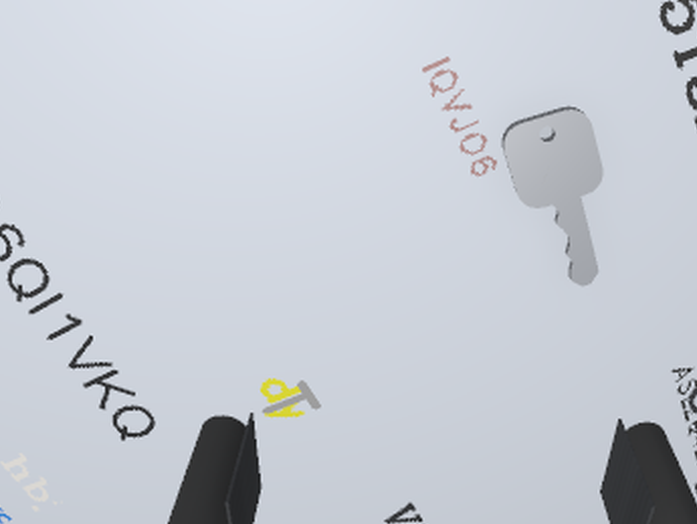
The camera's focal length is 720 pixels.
the key at (558, 177) depth estimate ... 17.8 centimeters
direct distance the point at (166, 110)–the key at (558, 177) ... 10.2 centimeters
farther from lens, the point at (469, 450) or the point at (17, 187) ... the point at (469, 450)
camera-to-point at (479, 154) distance ... 18.1 centimeters
point-to-point distance the point at (27, 361)–the point at (605, 344) ... 18.2 centimeters
the point at (166, 110) depth ... 18.1 centimeters
